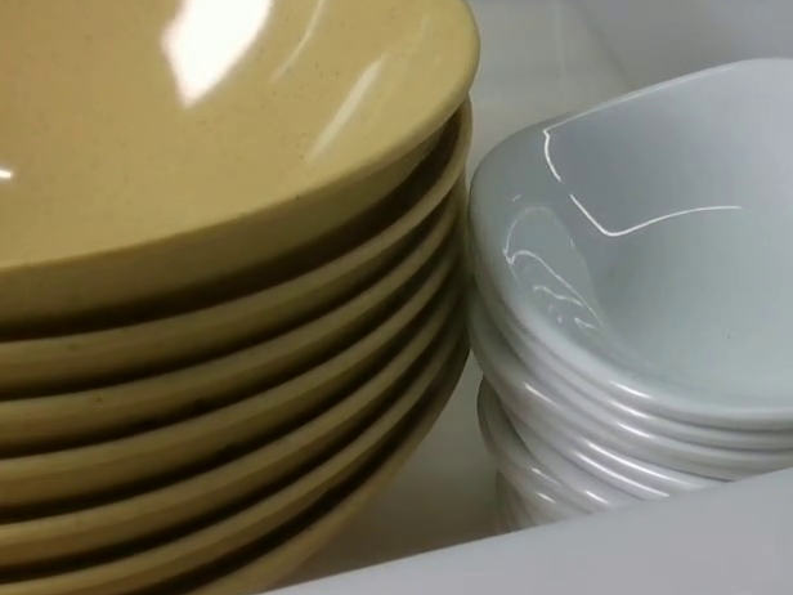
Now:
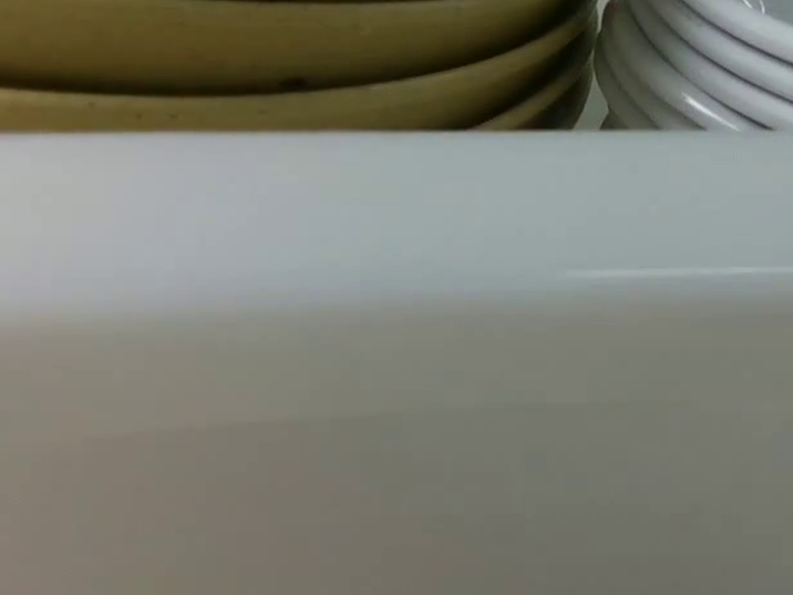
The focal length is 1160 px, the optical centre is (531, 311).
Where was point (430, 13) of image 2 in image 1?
[328, 364]
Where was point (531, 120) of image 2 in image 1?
[429, 400]
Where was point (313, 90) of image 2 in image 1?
[248, 450]
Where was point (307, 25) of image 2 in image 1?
[232, 416]
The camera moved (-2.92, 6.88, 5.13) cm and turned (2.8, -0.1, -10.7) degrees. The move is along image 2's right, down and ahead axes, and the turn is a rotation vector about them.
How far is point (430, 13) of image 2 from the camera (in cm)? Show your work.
Match in image 1: (328, 364)
Lens distortion: small
Corrected for the turn = (328, 364) rotated by (-2.8, 0.1, 10.7) degrees = (318, 382)
Shift in y = 382 - 13 = 369 px
Pixels from centre = 382 - 311 = 71 px
Depth = (focal length * move down - pixels from centre * move ahead) / shift = (1160 * 6.88 - 71 * 5.13) / 369 = (7980.8 - 364.23) / 369 = 7616.57 / 369 = 20.6 cm
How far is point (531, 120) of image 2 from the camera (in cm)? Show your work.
Match in image 1: (429, 400)
Lens distortion: small
Corrected for the turn = (429, 400) rotated by (-2.8, 0.1, 10.7) degrees = (410, 436)
Shift in y = 436 - 120 = 316 px
Pixels from centre = 436 - 311 = 125 px
Depth = (focal length * move down - pixels from centre * move ahead) / shift = (1160 * 6.88 - 125 * 5.13) / 316 = (7980.8 - 641.25) / 316 = 7339.55 / 316 = 23.2 cm
